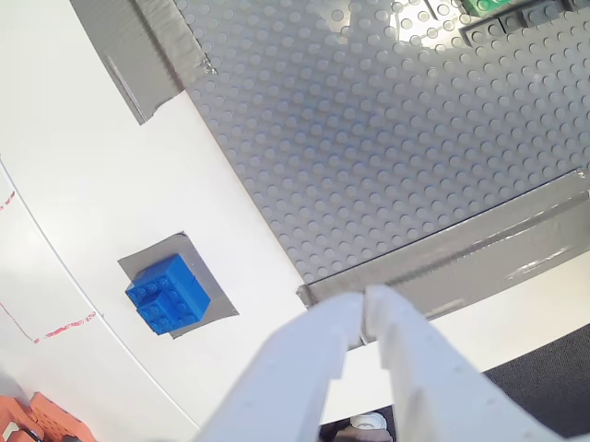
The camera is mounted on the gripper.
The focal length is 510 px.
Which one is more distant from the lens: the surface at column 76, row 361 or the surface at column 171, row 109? Of the pair the surface at column 76, row 361 and the surface at column 171, row 109, the one farther out is the surface at column 76, row 361.
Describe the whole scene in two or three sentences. A grey studded baseplate is fixed to a white surface with strips of grey tape, and a few dark and green bricks sit at its top right. To the left, blue toy bricks rest on a separate patch of tape. A blurry pale gripper reaches in from the bottom, and some orange-red objects are visible in the bottom left corner.
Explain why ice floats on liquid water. Ice is less dense than liquid water because water expands as it freezes.
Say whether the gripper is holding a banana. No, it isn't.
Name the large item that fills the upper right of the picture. It is a grey studded baseplate for building bricks.
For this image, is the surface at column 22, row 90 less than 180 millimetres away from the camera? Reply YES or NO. NO.
